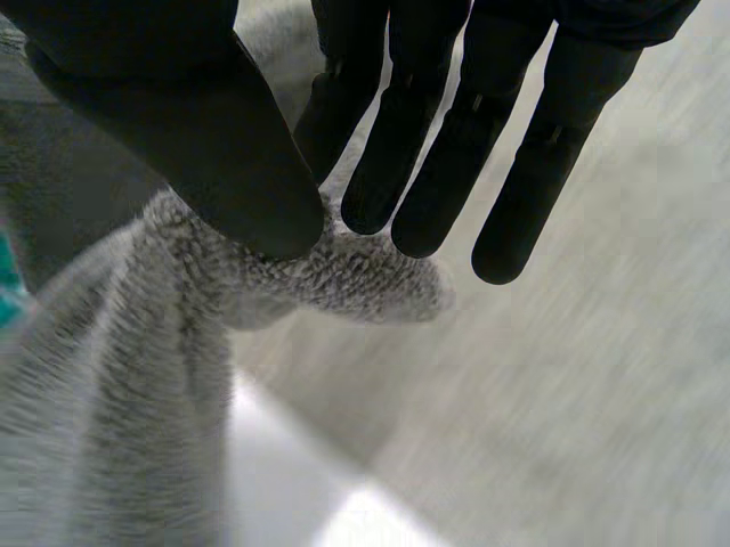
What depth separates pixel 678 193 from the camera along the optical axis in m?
0.535

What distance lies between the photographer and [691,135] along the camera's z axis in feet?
1.757

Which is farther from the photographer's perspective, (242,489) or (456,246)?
(456,246)

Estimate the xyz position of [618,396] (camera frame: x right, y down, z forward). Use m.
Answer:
(0.310, 0.152, 0.536)

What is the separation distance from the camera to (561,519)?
543 mm

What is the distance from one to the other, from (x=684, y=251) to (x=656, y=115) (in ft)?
0.562

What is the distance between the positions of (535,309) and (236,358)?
449 millimetres

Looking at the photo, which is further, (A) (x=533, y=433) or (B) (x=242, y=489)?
(A) (x=533, y=433)

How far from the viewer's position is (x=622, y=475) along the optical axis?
0.527 meters

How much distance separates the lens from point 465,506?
1.902ft

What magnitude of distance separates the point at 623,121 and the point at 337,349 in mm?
484

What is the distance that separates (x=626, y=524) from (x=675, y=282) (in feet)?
0.956

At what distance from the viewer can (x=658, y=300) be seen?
0.532 meters

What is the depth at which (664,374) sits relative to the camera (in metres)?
0.523

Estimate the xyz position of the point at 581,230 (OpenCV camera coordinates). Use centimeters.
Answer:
(27.8, -4.9, 56.5)

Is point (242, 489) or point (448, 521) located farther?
point (448, 521)

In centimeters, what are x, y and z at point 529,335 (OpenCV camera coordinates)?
(21.6, 8.4, 57.4)

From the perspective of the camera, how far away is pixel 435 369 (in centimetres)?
60.8

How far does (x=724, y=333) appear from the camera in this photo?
0.508 metres

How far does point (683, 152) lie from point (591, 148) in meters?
0.102

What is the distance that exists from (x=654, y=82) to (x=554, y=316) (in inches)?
12.44
